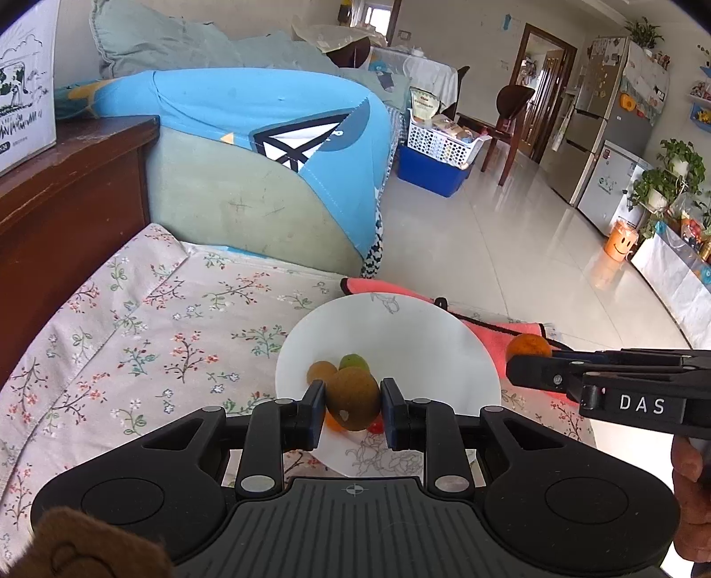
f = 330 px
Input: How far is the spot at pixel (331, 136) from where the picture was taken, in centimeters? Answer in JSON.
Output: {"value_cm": 33.1}
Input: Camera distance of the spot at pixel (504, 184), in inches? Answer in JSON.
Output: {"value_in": 91.7}
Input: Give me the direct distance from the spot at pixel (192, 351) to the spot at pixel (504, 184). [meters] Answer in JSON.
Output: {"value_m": 2.645}
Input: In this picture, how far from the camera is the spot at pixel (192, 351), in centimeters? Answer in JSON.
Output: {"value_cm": 29.0}
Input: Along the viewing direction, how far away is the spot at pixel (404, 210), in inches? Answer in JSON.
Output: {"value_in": 57.5}
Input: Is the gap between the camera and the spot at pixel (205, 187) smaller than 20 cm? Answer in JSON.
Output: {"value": false}
